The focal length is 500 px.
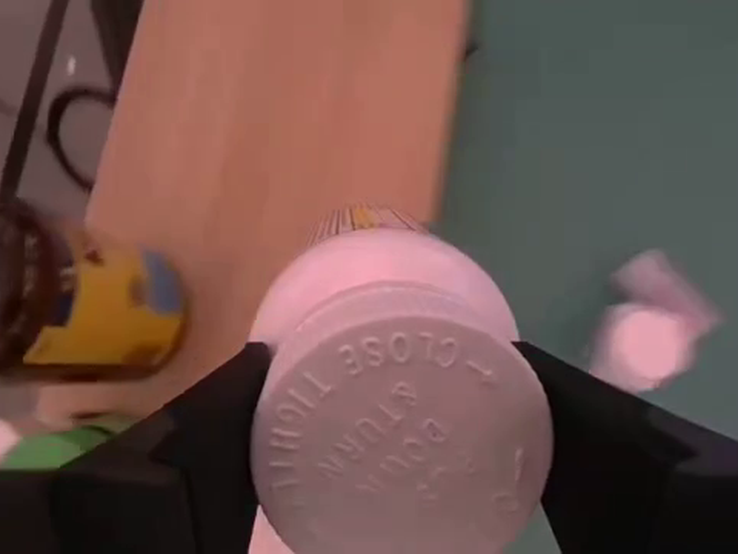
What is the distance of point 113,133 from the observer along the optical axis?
11.25 inches

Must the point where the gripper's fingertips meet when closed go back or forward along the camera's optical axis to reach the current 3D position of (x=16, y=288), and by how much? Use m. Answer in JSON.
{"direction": "forward", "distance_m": 0.048}

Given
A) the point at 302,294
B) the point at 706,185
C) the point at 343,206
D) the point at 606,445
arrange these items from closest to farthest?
the point at 606,445
the point at 302,294
the point at 343,206
the point at 706,185

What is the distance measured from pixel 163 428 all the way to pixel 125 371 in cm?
19.0

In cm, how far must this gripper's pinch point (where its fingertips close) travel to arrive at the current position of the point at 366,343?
3.4

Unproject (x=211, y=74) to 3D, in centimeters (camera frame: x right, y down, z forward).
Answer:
(-9.1, -11.7, 28.3)

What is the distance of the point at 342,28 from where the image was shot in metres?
0.28

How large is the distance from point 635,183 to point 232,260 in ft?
1.00

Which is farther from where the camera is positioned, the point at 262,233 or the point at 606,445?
the point at 262,233

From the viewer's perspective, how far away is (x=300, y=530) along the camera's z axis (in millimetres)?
82

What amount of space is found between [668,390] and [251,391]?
13.93 inches

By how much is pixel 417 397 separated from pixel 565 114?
382 millimetres

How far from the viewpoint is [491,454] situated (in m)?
0.08

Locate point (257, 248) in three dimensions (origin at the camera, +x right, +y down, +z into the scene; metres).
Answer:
(-0.059, -0.015, 0.258)

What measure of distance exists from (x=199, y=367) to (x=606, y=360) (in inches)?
9.15

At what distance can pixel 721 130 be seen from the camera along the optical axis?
14.92 inches

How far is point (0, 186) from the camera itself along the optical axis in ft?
4.84

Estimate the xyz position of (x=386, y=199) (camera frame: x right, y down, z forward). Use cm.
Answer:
(0.9, -3.9, 25.4)

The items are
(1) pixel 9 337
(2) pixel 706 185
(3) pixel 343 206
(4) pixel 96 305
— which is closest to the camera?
(1) pixel 9 337

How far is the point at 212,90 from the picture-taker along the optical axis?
281 mm

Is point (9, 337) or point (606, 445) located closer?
point (606, 445)

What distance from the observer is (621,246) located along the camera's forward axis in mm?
374

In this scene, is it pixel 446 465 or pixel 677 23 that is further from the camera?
pixel 677 23

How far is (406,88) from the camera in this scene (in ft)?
0.86

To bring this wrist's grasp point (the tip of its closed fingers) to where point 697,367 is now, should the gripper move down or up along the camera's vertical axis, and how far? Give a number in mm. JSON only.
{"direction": "down", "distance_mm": 42}

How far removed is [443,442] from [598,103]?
1.290 ft

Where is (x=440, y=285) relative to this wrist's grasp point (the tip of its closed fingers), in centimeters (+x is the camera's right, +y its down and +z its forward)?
(0.9, -1.9, -1.1)
